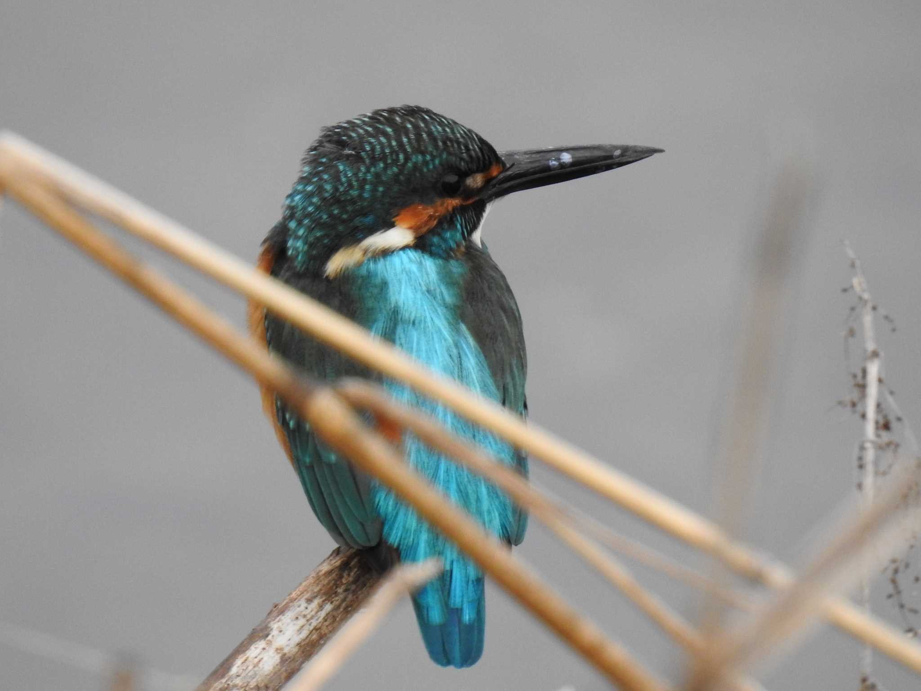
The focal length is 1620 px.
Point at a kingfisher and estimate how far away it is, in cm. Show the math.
Location: (419, 304)
Edge pixels: (410, 106), (437, 663)
Size in pixels = sqrt((437 - 410)^2 + (663 - 106)^2) = 558 px
Actual size ≈ 12.5 cm
Distance = focal length * actual size / size in pixels = 1620 * 12.5 / 558 = 36.3 cm
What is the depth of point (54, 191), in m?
0.199
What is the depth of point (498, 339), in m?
0.363
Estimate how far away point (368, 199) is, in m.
0.362
